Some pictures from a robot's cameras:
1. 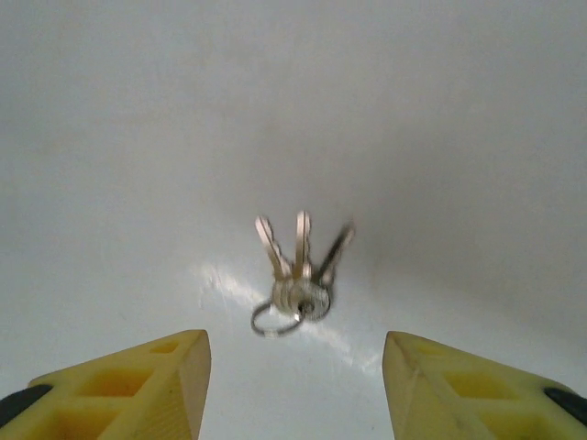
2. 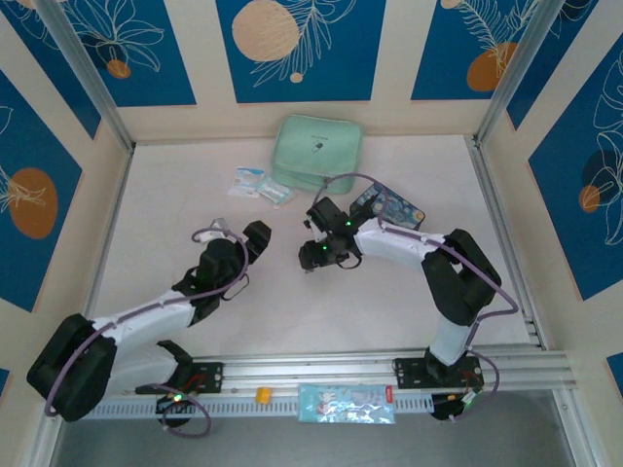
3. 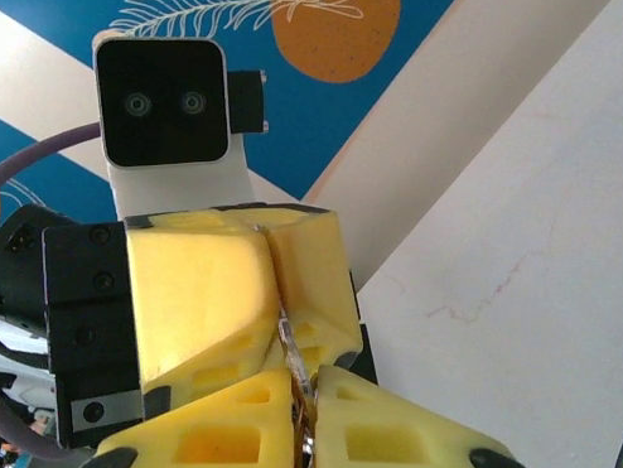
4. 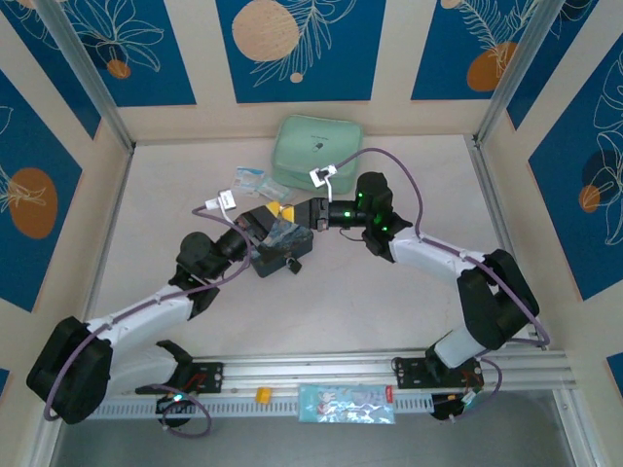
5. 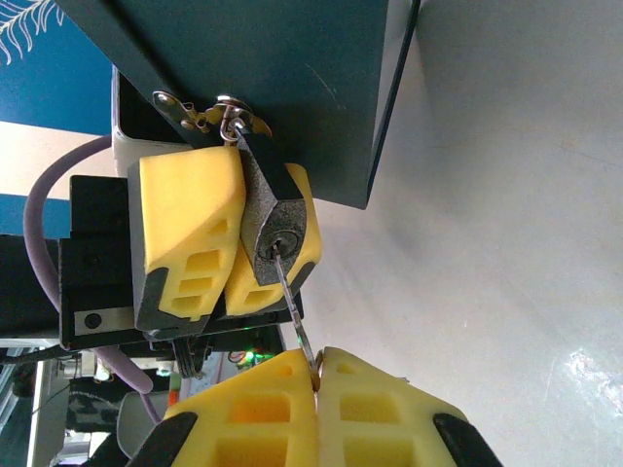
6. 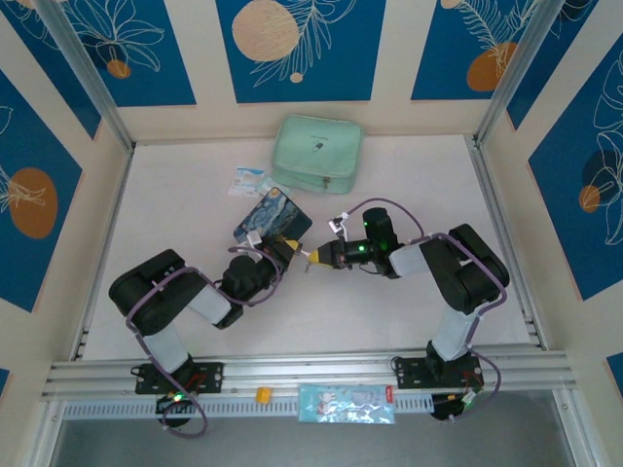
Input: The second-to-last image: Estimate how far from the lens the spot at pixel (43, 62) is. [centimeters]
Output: 55.8 cm
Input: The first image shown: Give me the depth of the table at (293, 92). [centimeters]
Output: 12.9 cm
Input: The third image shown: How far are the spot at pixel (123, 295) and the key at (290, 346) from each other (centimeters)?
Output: 8.1 cm
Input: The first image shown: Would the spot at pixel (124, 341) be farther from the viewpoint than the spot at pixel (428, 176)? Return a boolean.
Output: True
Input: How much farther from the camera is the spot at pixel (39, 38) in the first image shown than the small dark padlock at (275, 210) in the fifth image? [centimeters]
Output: 7.0 cm
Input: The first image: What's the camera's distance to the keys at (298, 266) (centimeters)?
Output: 13.7 cm
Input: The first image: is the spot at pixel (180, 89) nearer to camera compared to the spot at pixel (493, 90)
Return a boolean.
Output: False
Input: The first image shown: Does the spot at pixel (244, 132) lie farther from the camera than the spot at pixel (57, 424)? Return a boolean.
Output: True
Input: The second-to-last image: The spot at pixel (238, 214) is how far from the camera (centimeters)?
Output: 10.0 cm
